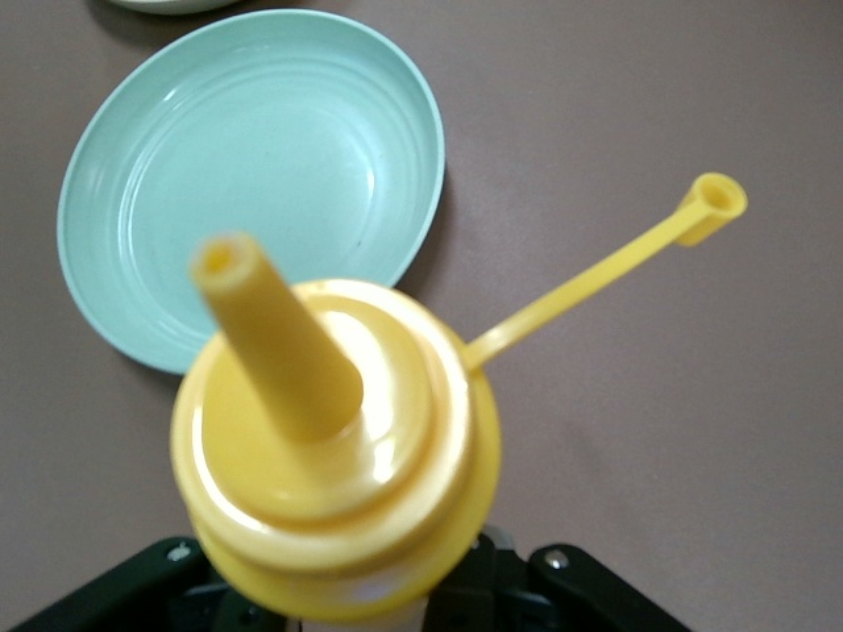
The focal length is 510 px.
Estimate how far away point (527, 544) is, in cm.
20.5
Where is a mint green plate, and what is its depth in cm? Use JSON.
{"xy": [285, 125], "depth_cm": 27.6}
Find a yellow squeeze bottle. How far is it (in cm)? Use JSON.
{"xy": [335, 441], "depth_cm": 8.1}
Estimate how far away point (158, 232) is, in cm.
26.9
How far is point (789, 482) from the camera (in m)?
0.20
